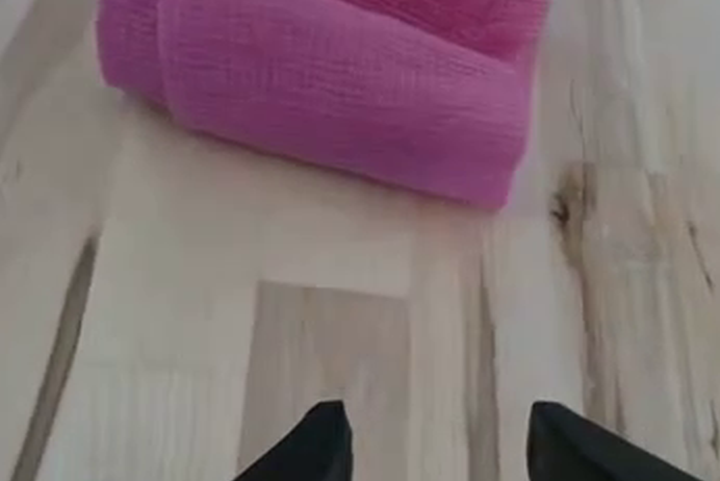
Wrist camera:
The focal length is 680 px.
If the gripper moves 2 in in the direction it points, is it still short of the long pink fabric bandage at [284, 69], or not? Return JSON. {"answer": true}
Give me the side offset to the long pink fabric bandage at [284, 69], measured from the fingertips. Give it in inches. Return JSON. Use signs: + is right. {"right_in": -1.4}
In the camera on the hand, the long pink fabric bandage at [284, 69] is how much up or down from the gripper center line (inches)? Return JSON. Use signs: + is up. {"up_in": 2.2}
